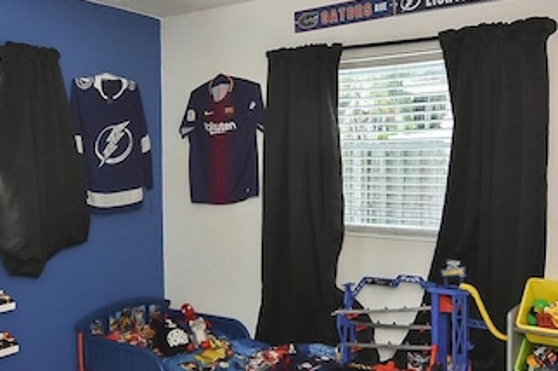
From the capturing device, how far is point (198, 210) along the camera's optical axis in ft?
13.0

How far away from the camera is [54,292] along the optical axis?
11.1 feet

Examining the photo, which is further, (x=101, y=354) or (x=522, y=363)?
(x=101, y=354)

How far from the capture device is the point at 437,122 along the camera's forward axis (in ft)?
10.4

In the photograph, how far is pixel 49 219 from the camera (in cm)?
325

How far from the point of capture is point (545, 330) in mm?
2489

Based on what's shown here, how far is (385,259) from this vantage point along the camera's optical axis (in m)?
3.29

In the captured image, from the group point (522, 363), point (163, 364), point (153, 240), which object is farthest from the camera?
point (153, 240)

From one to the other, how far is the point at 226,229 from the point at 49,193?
1129 mm

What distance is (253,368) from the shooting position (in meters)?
3.13

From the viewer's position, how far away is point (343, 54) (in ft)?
11.0

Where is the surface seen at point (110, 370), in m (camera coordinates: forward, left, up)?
(3.36, 0.96, -1.04)

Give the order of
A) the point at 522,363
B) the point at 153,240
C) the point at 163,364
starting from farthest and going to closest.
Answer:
1. the point at 153,240
2. the point at 163,364
3. the point at 522,363

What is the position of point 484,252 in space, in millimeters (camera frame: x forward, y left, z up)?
(2953, -994, -324)

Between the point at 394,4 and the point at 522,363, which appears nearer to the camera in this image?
the point at 522,363

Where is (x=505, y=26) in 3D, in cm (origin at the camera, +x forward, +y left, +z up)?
(286, -106, 74)

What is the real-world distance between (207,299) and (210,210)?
592mm

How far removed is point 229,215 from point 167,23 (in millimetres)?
1364

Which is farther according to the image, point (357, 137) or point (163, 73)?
point (163, 73)

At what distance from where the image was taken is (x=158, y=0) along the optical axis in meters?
3.58

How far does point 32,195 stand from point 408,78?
6.85 ft

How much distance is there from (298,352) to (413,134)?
137 cm

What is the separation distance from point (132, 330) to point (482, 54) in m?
2.51
